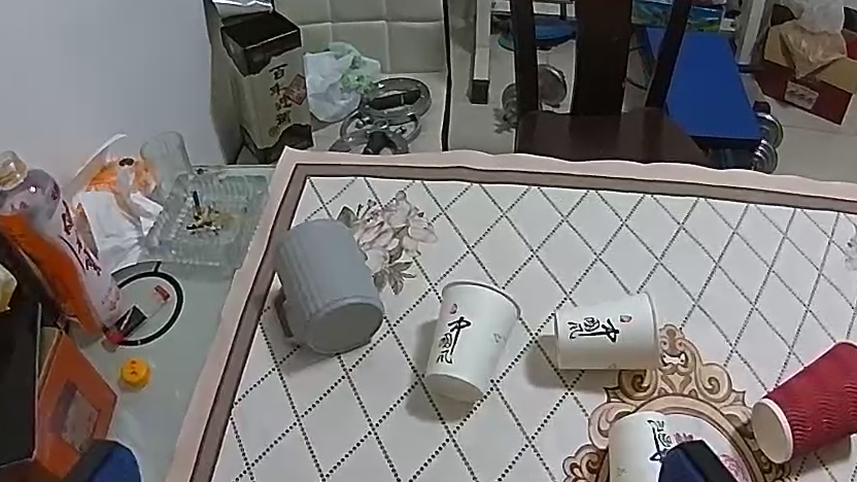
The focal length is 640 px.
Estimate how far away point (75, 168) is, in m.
0.759
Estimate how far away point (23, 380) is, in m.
0.451
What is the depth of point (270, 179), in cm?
76.4
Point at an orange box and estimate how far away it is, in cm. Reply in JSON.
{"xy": [62, 412], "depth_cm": 48.4}
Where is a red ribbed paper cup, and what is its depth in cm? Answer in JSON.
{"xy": [821, 399], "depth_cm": 43.9}
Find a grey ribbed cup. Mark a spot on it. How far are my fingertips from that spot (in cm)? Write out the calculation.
Where the fingertips would meet: pixel (393, 424), depth ~ 13.1 cm
Grey ribbed cup: pixel (327, 288), depth ~ 55.3 cm
Ahead = object depth - fingertip depth = 55.3 - 13.1 = 42.2 cm
Right of the fingertips ~ -5.9 cm
Down from the fingertips ~ -0.9 cm
Distance = sqrt(ahead**2 + right**2 + down**2) = sqrt(42.2**2 + (-5.9)**2 + (-0.9)**2) = 42.6 cm
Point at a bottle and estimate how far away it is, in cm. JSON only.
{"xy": [52, 237], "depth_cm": 52.8}
